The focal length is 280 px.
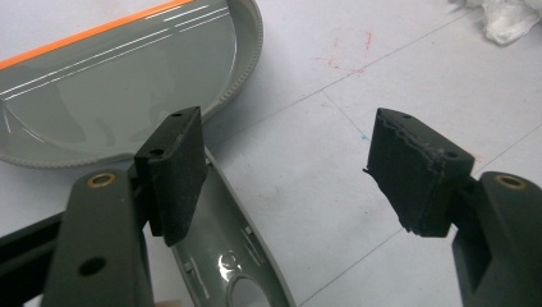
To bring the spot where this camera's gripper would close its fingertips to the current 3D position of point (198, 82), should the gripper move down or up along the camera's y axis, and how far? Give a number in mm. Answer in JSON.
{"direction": "up", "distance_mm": 43}

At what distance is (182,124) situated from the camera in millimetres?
89

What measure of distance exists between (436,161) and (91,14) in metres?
0.265

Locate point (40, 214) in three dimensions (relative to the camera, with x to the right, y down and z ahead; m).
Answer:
(-0.119, 0.031, 0.141)

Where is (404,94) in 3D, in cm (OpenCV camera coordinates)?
(8.6, -3.8, 17.8)

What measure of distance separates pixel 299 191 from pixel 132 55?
0.503ft

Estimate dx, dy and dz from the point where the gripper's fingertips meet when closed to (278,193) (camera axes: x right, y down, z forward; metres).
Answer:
(-0.001, 0.026, 0.038)

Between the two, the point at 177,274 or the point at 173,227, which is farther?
the point at 177,274

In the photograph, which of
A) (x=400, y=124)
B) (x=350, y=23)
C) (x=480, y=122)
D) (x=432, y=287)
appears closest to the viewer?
(x=400, y=124)

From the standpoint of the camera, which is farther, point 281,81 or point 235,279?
point 281,81

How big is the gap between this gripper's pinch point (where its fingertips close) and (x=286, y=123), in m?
0.062

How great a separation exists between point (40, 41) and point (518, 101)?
332 mm

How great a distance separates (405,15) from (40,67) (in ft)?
0.883

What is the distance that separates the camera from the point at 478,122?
0.545 feet

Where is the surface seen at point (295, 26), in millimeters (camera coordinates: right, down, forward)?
(19, -98, 212)

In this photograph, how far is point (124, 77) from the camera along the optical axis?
0.613 ft

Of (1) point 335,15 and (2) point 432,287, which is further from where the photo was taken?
(1) point 335,15

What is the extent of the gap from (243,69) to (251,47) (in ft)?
0.065

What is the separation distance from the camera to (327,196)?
0.476 feet

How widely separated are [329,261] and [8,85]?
22.9 cm

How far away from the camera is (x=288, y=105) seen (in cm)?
17.5

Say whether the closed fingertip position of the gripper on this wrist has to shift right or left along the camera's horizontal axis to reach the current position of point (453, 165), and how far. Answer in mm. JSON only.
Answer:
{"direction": "right", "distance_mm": 43}

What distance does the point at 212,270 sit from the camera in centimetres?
9.7

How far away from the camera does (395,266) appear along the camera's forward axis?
0.419 feet

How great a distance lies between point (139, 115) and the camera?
6.78 inches

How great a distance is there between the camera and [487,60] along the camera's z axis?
189 millimetres

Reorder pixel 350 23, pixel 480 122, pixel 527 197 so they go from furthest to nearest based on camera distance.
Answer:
pixel 350 23
pixel 480 122
pixel 527 197
